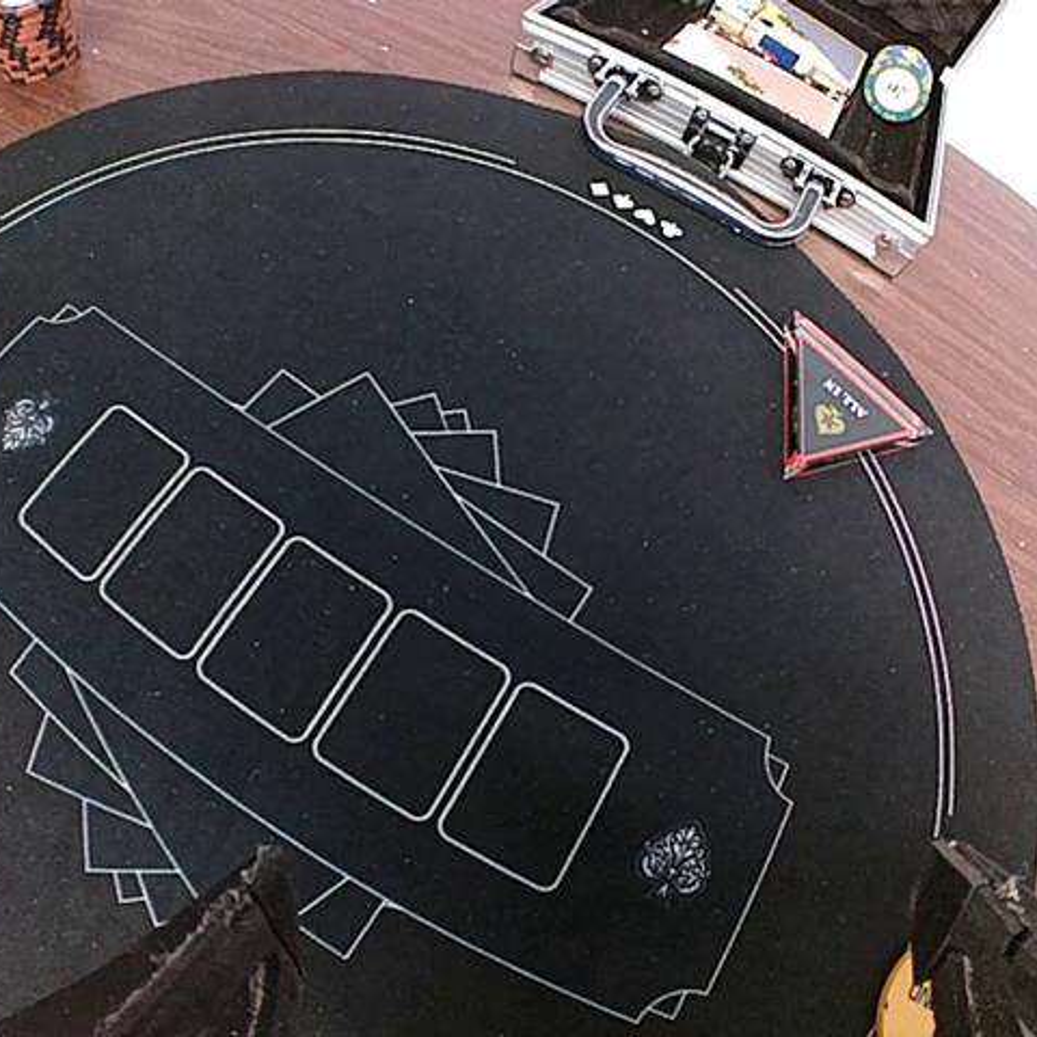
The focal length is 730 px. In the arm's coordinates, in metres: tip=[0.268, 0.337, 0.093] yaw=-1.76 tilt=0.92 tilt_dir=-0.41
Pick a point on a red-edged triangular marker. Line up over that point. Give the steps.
Red-edged triangular marker: at (841, 411)
Where the gripper would land: (524, 885)
Offset right in the picture ≈ 0.108 m
Offset up in the picture ≈ 0.151 m
Picture right, in the arm's axes = (cos(yaw), sin(yaw)) = (cos(-1.76), sin(-1.76)) = (-0.188, -0.982)
Picture up, in the arm's axes = (-sin(yaw), cos(yaw)) = (0.982, -0.188)
Move = offset right × picture right + offset up × picture up = 0.108 × (-0.188, -0.982) + 0.151 × (0.982, -0.188) = (0.128, -0.134) m
Target = tip + move = (0.268, 0.337) + (0.128, -0.134) = (0.396, 0.203) m
Length of the move = √(0.128² + (-0.134)²) = 0.185 m
Lined up before moving (within 0.02 m)? 0.185 ≥ 0.02, so no
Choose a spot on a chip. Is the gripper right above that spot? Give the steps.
Chip: at (899, 81)
Where the gripper would land: (524, 885)
Offset right in the picture ≈ 0.199 m
Offset up in the picture ≈ 0.392 m
Picture right, in the arm's axes = (cos(yaw), sin(yaw)) = (cos(-1.76), sin(-1.76)) = (-0.188, -0.982)
Picture up, in the arm's axes = (-sin(yaw), cos(yaw)) = (0.982, -0.188)
Move = offset right × picture right + offset up × picture up = 0.199 × (-0.188, -0.982) + 0.392 × (0.982, -0.188) = (0.348, -0.269) m
Target = tip + move = (0.268, 0.337) + (0.348, -0.269) = (0.616, 0.068) m
Length of the move = √(0.348² + (-0.269)²) = 0.440 m
Lined up (within 0.02 m)? 0.440 ≥ 0.02, so no
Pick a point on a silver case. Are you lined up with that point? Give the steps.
Silver case: at (554, 55)
Where the gripper would land: (524, 885)
Offset right in the picture ≈ -0.004 m
Offset up in the picture ≈ 0.317 m
Picture right, in the arm's axes = (cos(yaw), sin(yaw)) = (cos(-1.76), sin(-1.76)) = (-0.188, -0.982)
Picture up, in the arm's axes = (-sin(yaw), cos(yaw)) = (0.982, -0.188)
Move = offset right × picture right + offset up × picture up = -0.004 × (-0.188, -0.982) + 0.317 × (0.982, -0.188) = (0.312, -0.056) m
Target = tip + move = (0.268, 0.337) + (0.312, -0.056) = (0.580, 0.281) m
Length of the move = √(0.312² + (-0.056)²) = 0.317 m
Lined up (within 0.02 m)? 0.317 ≥ 0.02, so no
